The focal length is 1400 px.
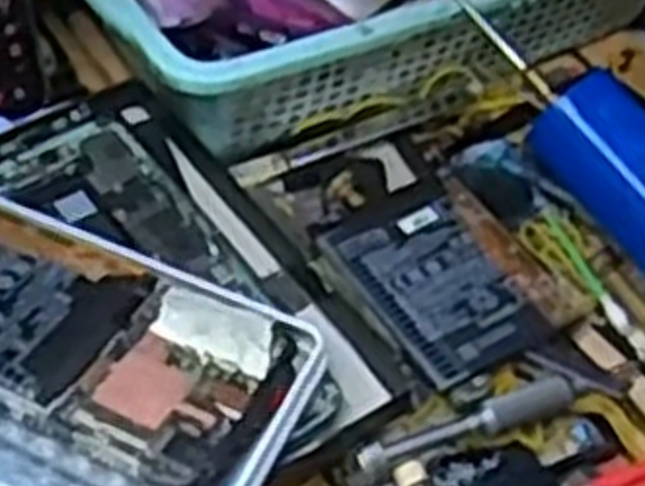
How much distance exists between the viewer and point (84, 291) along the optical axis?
1.385 feet

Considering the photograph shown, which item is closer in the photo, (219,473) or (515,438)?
(219,473)

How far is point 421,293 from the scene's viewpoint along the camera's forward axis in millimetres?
495

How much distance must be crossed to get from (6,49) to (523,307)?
216 millimetres

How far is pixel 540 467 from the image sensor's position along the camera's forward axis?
0.467 m

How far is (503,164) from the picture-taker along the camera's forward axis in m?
0.549

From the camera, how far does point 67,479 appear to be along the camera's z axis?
383mm

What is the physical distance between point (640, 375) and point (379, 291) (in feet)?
0.311

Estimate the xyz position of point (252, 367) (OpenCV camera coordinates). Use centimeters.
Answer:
(-2.1, 3.7, 41.0)

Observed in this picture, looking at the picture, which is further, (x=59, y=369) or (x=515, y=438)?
(x=515, y=438)

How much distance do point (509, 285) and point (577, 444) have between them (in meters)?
0.061

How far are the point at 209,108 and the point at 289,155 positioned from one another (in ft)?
0.137

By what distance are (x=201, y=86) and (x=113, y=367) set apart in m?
0.130

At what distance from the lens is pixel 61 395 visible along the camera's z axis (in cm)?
39.6

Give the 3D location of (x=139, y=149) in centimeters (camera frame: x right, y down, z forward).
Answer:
(-6.5, -3.3, 49.1)

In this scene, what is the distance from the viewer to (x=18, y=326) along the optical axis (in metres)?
0.407

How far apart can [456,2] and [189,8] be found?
0.104 metres

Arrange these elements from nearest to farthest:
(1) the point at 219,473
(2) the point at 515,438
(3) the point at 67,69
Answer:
1. (1) the point at 219,473
2. (2) the point at 515,438
3. (3) the point at 67,69

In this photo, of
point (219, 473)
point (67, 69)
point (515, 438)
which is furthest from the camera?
point (67, 69)

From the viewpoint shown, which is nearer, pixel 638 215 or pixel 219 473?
pixel 219 473

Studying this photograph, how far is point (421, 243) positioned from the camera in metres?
0.511

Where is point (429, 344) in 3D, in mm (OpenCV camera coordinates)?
(37, 35, 482)

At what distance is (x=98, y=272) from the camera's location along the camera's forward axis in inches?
16.91
